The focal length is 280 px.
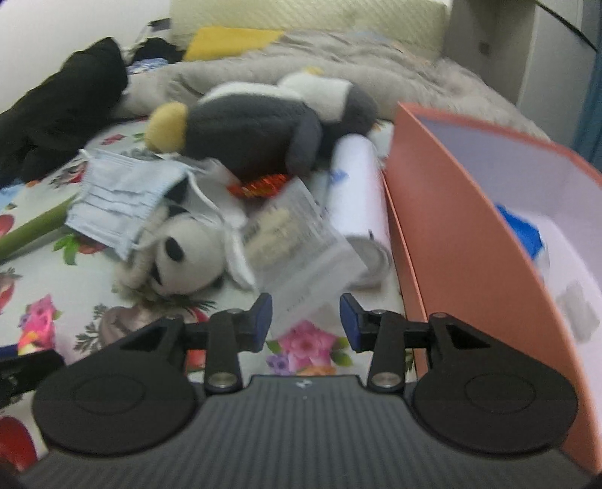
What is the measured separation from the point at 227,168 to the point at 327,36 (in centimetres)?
88.1

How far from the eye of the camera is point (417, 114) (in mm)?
258

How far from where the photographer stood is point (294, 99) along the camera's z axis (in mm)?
300

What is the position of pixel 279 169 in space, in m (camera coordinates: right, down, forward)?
(-0.028, -0.068, 0.292)

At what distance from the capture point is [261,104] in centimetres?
25.3

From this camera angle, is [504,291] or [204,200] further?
[204,200]

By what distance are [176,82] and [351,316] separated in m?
0.614

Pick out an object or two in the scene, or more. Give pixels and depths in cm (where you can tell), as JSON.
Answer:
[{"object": "clear packet", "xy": [301, 241]}, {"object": "orange box", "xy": [470, 226], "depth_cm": 12.4}, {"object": "white roll", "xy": [358, 184], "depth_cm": 24.4}]

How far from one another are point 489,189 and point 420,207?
198 millimetres

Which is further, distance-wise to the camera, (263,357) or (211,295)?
(211,295)

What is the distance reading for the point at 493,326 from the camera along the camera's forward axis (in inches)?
3.74

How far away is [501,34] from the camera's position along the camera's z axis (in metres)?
1.173

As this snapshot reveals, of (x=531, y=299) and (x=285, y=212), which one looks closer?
(x=531, y=299)

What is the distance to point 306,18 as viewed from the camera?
53.49 inches

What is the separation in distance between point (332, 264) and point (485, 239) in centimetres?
10.4

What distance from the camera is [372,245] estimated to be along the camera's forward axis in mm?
195

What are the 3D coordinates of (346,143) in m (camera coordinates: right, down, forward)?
(0.049, -0.108, 0.323)

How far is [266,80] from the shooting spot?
490mm
